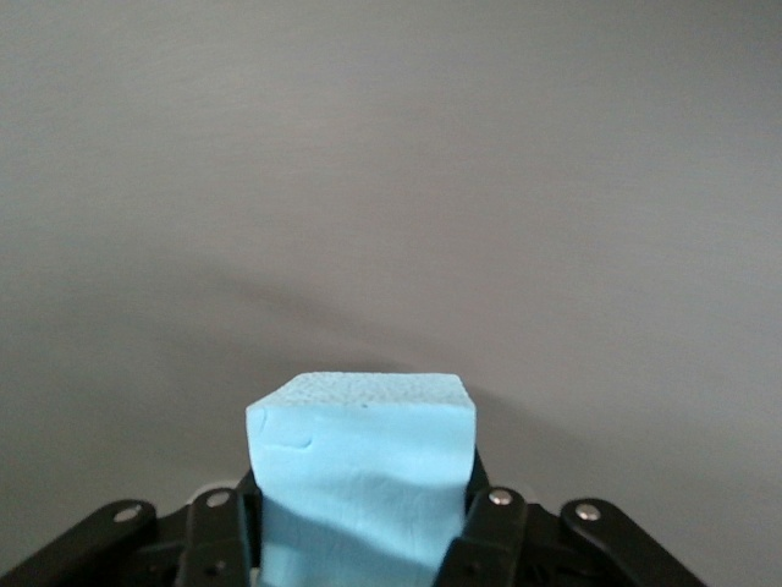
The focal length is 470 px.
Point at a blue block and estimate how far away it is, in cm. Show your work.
Position in the image: (362, 455)
Edge pixels: (255, 479), (467, 479)
Apparent size = 467 - 255 = 212 px
True size ~ 5.4 cm
Depth = focal length * true size / apparent size = 470 * 5.4 / 212 = 12.0 cm
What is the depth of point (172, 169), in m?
0.213
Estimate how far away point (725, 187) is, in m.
0.199
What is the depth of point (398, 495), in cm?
12.0
